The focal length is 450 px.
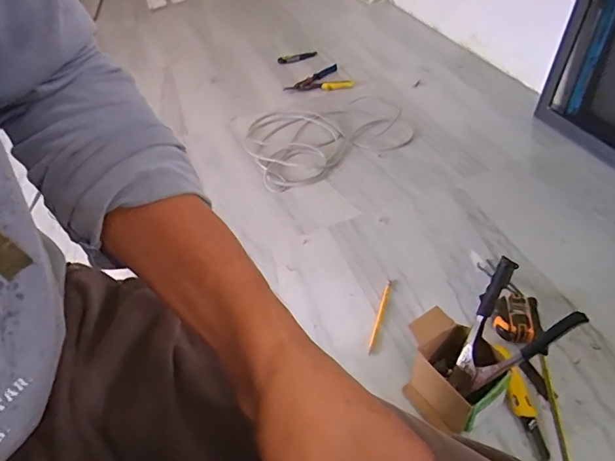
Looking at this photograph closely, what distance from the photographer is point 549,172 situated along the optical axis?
1.366 meters

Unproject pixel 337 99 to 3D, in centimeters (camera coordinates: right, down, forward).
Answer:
(11.0, -47.5, 164.2)

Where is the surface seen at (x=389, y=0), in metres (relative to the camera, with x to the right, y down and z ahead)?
(0.410, -1.145, 2.266)

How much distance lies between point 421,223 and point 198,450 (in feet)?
3.133

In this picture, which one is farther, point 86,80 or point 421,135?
point 421,135

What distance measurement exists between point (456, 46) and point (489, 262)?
137.9cm

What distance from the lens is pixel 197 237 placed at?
0.797 feet

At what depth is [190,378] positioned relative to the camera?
295mm

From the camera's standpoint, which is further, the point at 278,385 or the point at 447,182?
the point at 447,182

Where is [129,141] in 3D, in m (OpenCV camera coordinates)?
(-0.101, -0.050, 0.258)

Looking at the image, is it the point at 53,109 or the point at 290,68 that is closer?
the point at 53,109

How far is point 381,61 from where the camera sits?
1.841 meters

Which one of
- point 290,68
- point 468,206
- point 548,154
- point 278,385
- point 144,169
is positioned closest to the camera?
point 278,385

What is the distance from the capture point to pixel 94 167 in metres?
0.249

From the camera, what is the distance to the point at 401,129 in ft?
4.775

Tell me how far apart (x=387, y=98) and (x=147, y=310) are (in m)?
1.446

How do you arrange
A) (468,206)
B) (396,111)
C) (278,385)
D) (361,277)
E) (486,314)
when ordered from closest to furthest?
(278,385) < (486,314) < (361,277) < (468,206) < (396,111)

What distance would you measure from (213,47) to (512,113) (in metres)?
1.505

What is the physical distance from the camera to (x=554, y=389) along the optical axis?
78.9 cm

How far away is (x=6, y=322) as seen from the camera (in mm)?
238

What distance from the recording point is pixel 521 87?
1.707 m

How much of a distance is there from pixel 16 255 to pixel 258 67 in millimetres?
1859

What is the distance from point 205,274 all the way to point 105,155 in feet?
0.294
